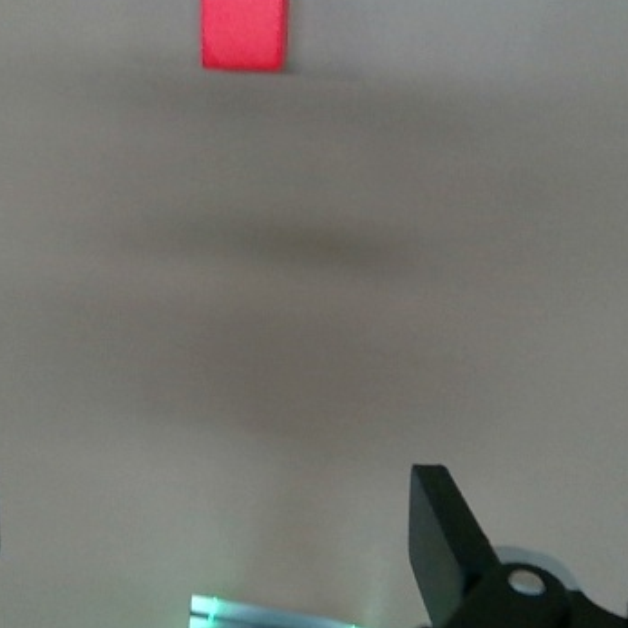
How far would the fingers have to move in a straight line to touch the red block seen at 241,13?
308 mm
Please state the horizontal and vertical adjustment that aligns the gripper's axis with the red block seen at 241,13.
right 5 mm, then up 159 mm
